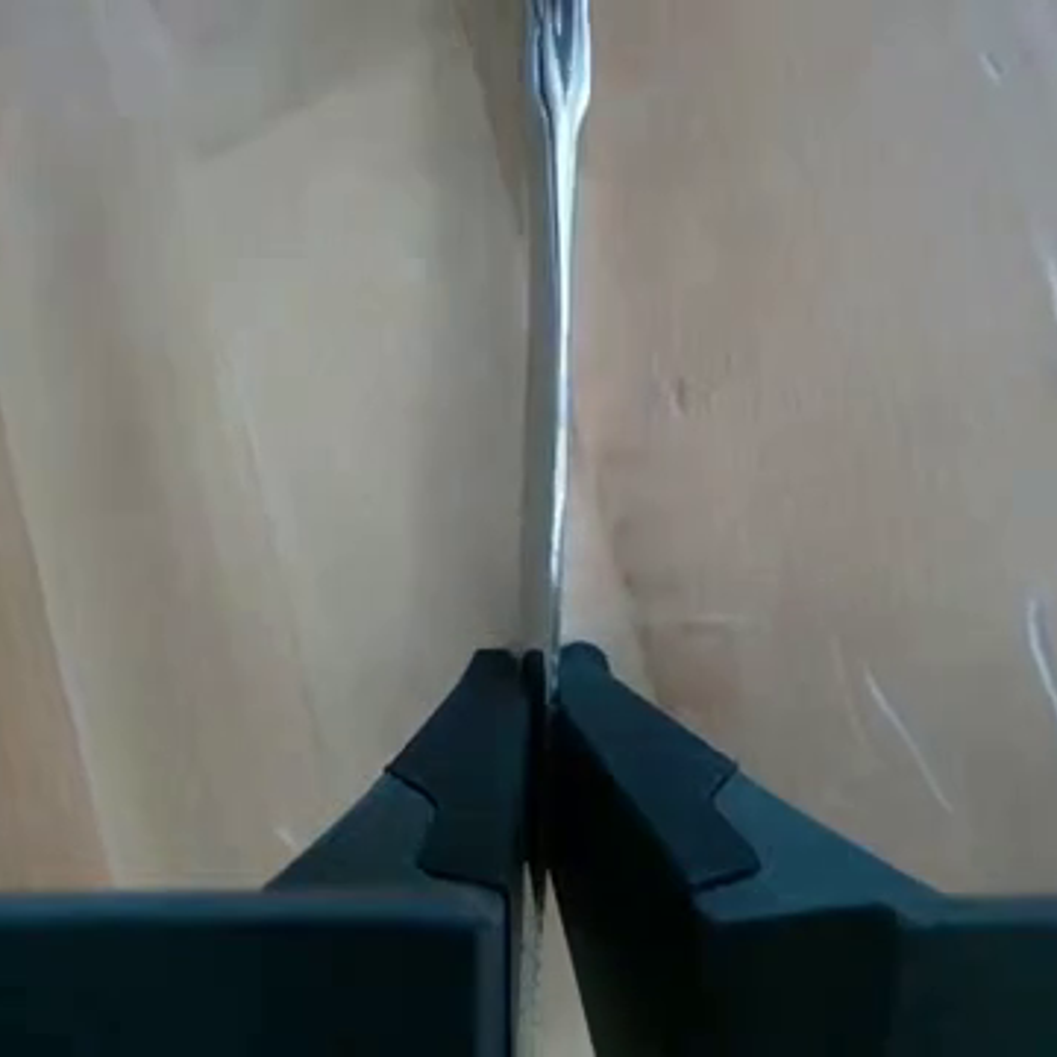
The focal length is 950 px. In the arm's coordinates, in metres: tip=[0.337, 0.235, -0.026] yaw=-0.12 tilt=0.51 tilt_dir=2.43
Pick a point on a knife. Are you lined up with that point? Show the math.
Knife: pixel (544, 600)
Where the gripper would land: (562, 678)
Gap right in the image: about -0.002 m
Gap up in the image: about 0.009 m
Image right, in the arm's axes = (cos(yaw), sin(yaw)) = (cos(-0.12), sin(-0.12)) = (0.993, -0.120)
Image up, in the arm's axes = (-sin(yaw), cos(yaw)) = (0.120, 0.993)
Move = gap right * image right + gap up * image up = -0.002 * (0.993, -0.120) + 0.009 * (0.120, 0.993) = (-0.001, 0.009) m
Goal = tip + move = (0.337, 0.235) + (-0.001, 0.009) = (0.336, 0.244) m
Length of the move = sqrt((-0.001)^2 + 0.009^2) = 0.009 m
Lined up (within 0.02 m)? 0.009 < 0.02, so yes
